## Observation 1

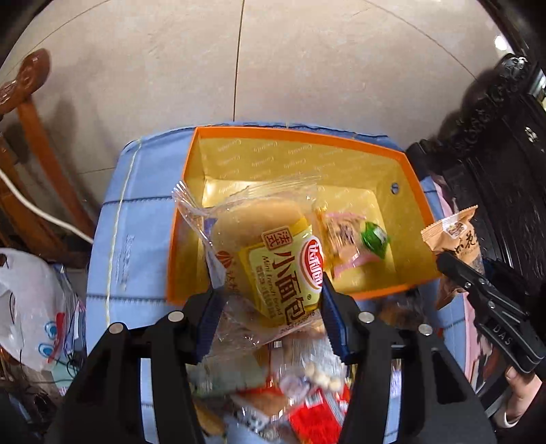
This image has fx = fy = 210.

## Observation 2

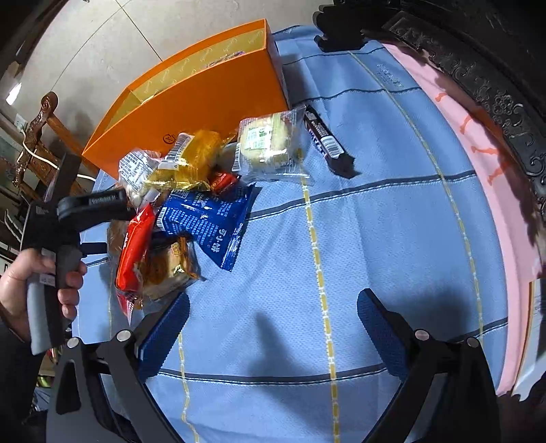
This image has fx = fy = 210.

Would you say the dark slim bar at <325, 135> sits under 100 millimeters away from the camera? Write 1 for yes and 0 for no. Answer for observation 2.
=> 0
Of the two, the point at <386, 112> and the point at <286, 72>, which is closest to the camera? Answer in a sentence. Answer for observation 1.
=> Looking at the point at <386, 112> and the point at <286, 72>, what sits nearer the lens is the point at <286, 72>.
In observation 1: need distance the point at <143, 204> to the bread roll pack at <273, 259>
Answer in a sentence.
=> The estimated distance from the bread roll pack at <273, 259> to the point at <143, 204> is 308 millimeters.
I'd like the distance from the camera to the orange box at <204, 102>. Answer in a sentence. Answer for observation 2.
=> From the lens, the orange box at <204, 102> is about 196 millimeters away.
